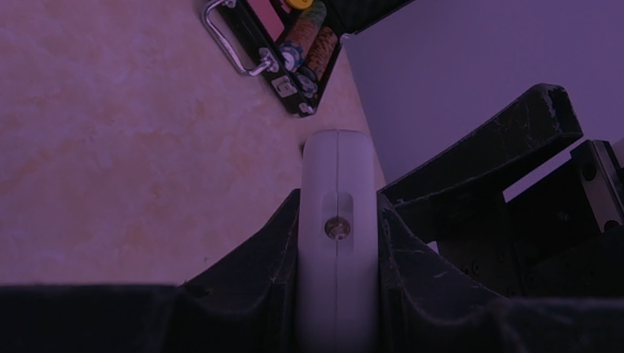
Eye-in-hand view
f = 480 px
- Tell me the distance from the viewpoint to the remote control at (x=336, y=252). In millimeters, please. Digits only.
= 97
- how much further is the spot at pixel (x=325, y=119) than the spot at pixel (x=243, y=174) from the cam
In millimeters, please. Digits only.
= 198
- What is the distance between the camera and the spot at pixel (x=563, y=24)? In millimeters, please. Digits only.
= 753
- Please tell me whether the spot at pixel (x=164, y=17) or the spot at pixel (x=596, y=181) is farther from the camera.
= spot at pixel (x=164, y=17)
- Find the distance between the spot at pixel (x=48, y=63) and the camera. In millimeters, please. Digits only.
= 381
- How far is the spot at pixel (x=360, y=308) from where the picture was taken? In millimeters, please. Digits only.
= 94
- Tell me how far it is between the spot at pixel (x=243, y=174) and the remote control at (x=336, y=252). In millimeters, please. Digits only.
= 466
